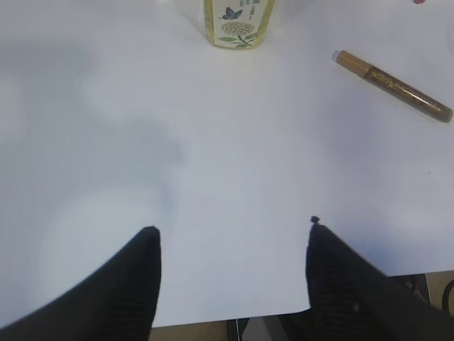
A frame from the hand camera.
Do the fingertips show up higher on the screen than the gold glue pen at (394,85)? no
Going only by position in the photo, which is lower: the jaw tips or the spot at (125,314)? the spot at (125,314)
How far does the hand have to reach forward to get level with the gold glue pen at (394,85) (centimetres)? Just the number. 25.4
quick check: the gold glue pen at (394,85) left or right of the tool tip right
